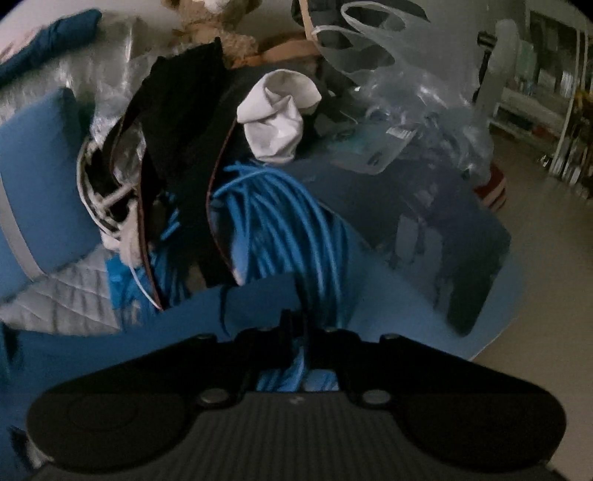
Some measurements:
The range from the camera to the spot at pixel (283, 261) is 22.8 cm.
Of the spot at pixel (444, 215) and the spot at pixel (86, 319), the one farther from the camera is the spot at pixel (86, 319).
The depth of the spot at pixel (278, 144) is 27.0 cm.
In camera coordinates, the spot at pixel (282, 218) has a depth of 23.0 cm.
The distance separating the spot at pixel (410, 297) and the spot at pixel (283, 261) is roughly 12.1 cm.
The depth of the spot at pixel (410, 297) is 23.6 cm.
